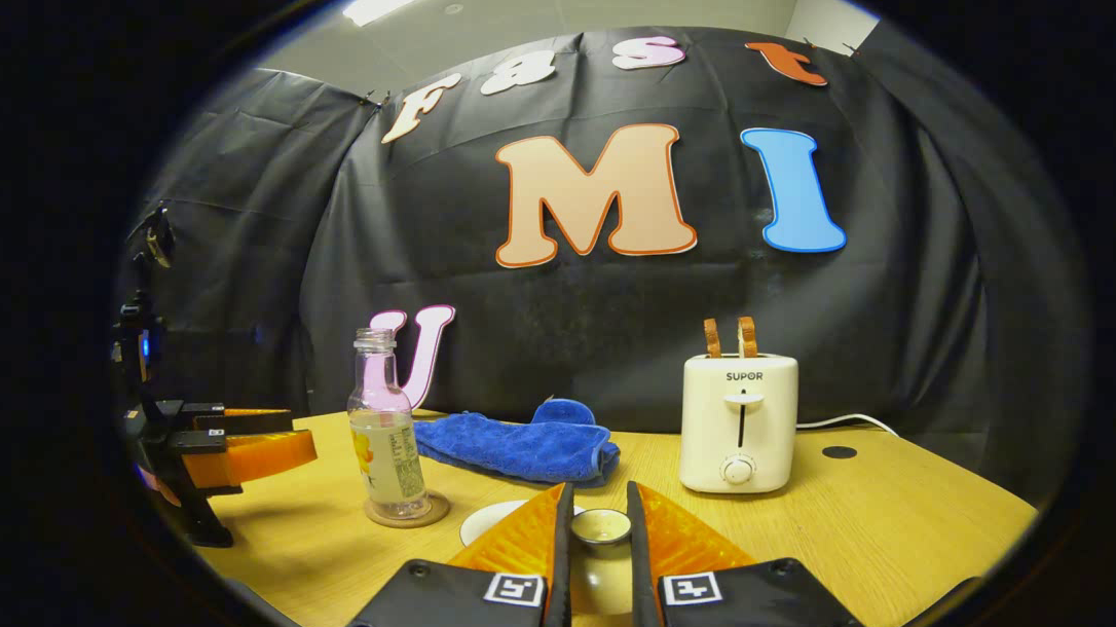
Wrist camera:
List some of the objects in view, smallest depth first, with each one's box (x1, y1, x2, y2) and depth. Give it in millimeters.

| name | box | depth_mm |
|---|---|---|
| white plate | [459, 501, 584, 546] | 188 |
| clear plastic bottle | [347, 329, 432, 520] | 239 |
| white toaster | [678, 354, 798, 493] | 315 |
| blue towel | [414, 399, 620, 487] | 418 |
| decorative letter | [741, 128, 846, 253] | 498 |
| decorative letter | [495, 123, 697, 268] | 569 |
| decorative letter | [364, 305, 455, 409] | 704 |

